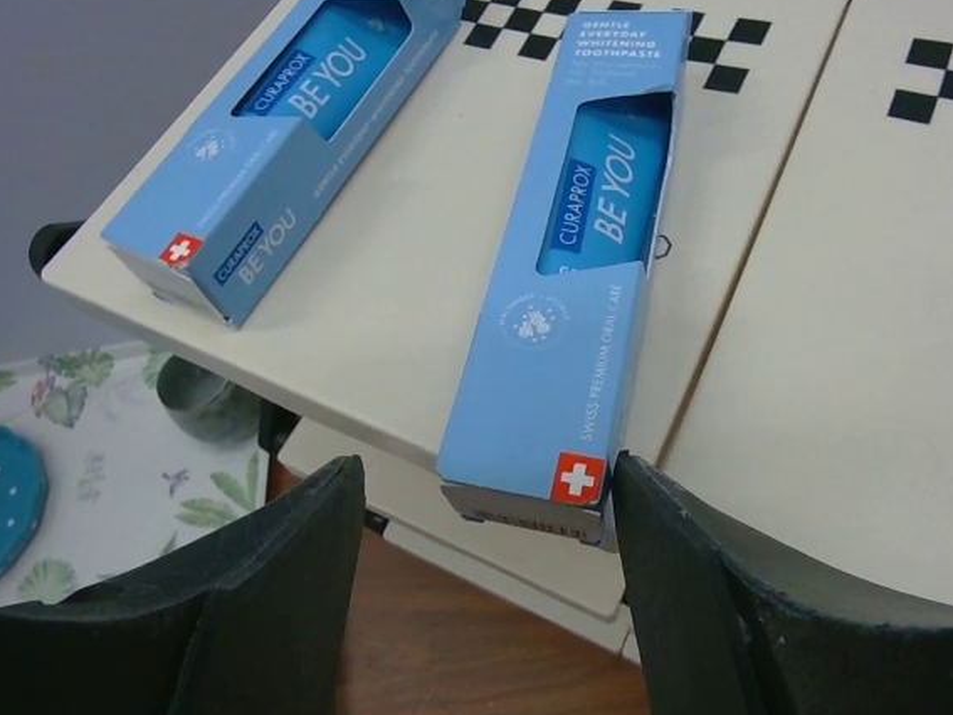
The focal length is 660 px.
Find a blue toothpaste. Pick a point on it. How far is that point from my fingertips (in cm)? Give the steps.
Where the fingertips would meet: at (486, 468), depth ≈ 14.9 cm
Blue toothpaste: at (600, 226), depth ≈ 17.6 cm
Ahead = object depth − fingertip depth = 17.6 − 14.9 = 2.7 cm
Right of the fingertips ≈ 3.0 cm
Down from the fingertips ≈ -6.1 cm
Distance = √(ahead² + right² + down²) = √(2.7² + 3.0² + (-6.1)²) = 7.3 cm
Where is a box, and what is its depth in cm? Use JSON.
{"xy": [215, 222], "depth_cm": 19.1}
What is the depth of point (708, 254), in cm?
19.7
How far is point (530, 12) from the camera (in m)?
0.26
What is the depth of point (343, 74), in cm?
23.0
